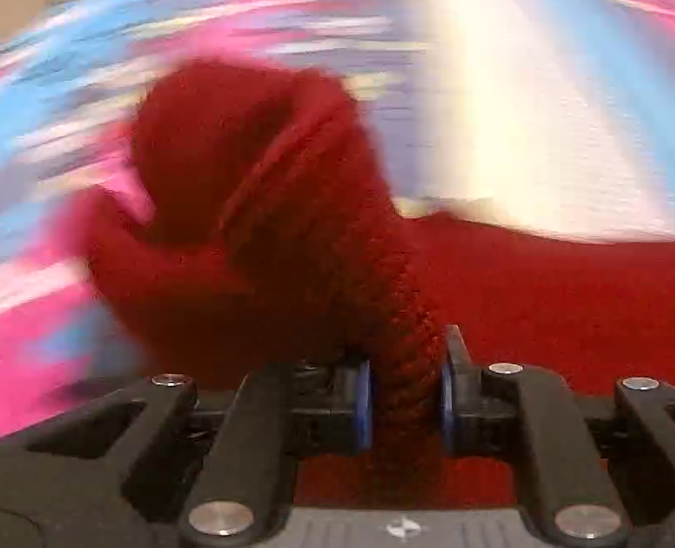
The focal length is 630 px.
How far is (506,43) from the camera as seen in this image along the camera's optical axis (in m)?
0.77

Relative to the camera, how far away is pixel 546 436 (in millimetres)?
80

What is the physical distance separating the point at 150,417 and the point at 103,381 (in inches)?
12.10

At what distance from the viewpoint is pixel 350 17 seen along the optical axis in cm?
83.8

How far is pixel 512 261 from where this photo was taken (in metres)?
0.43

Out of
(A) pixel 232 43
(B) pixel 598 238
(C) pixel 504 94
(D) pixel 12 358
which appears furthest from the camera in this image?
(A) pixel 232 43

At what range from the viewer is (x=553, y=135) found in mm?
586

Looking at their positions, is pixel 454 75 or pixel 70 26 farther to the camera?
pixel 70 26

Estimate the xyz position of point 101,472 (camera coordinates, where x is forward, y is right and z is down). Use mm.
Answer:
(72, -30, 25)

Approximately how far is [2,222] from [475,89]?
0.51 meters

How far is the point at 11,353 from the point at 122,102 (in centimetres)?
36.5

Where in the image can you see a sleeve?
(258, 197)

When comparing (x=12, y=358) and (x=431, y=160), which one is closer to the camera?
(x=12, y=358)

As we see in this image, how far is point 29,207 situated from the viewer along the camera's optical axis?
503 millimetres

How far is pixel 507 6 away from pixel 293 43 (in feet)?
1.21

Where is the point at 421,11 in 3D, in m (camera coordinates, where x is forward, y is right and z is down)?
(0.856, 0.120, -0.386)

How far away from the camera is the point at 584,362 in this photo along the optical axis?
1.157ft

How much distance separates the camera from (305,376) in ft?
0.35
